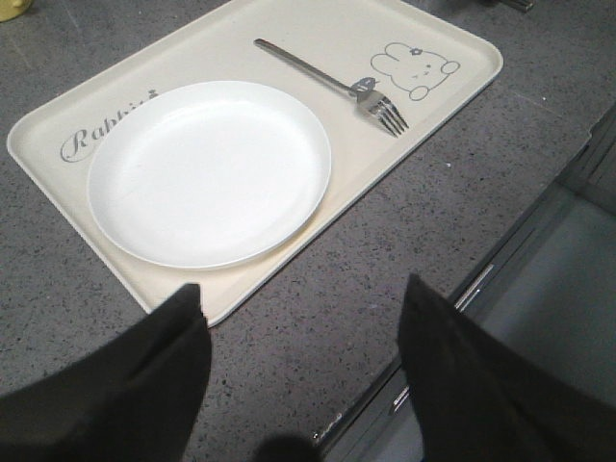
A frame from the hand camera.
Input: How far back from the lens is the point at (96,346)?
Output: Approx. 30.2 cm
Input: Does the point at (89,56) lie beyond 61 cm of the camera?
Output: No
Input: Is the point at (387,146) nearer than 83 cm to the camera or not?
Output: Yes
